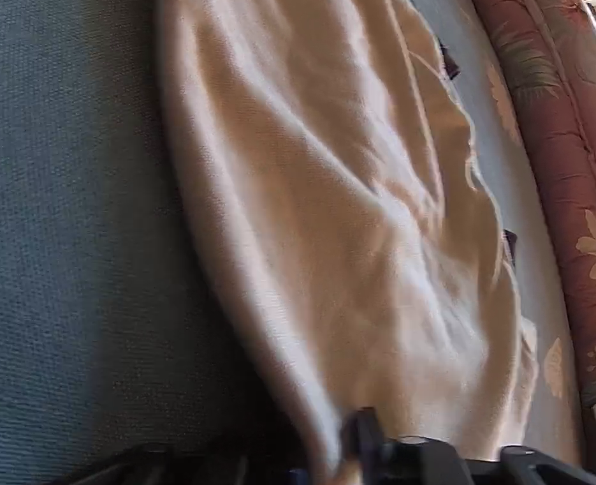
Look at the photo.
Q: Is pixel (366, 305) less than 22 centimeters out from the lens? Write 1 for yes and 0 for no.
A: 1
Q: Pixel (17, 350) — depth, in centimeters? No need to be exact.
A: 8 centimeters
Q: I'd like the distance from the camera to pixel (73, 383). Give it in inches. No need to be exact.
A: 3 inches
